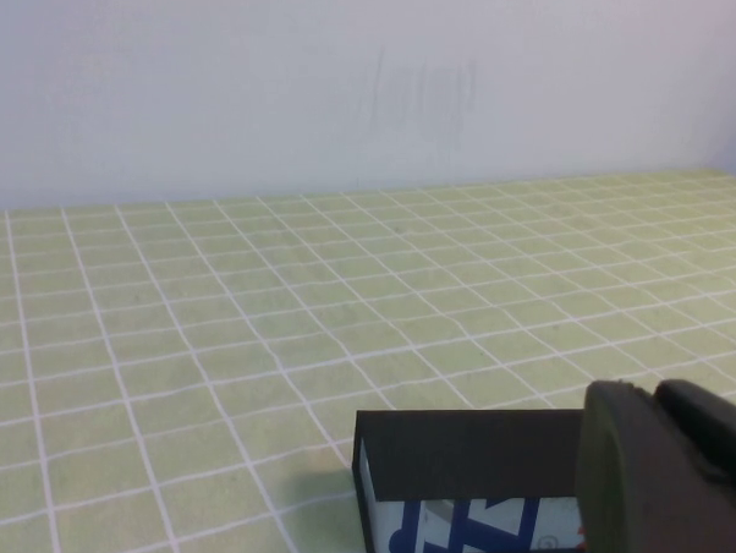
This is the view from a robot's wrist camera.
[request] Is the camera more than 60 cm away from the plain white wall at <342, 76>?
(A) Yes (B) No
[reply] (A) Yes
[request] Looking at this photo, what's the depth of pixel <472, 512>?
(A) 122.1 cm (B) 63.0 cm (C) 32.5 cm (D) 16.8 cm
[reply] (C) 32.5 cm
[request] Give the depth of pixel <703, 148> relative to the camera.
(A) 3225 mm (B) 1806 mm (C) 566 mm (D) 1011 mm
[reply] (D) 1011 mm
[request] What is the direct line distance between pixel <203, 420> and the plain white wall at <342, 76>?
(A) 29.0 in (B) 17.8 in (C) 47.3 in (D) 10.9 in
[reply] (B) 17.8 in
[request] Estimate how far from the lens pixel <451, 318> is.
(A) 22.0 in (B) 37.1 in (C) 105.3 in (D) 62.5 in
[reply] (A) 22.0 in
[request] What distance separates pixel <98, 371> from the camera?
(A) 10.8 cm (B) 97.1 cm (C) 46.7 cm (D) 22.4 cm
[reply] (C) 46.7 cm
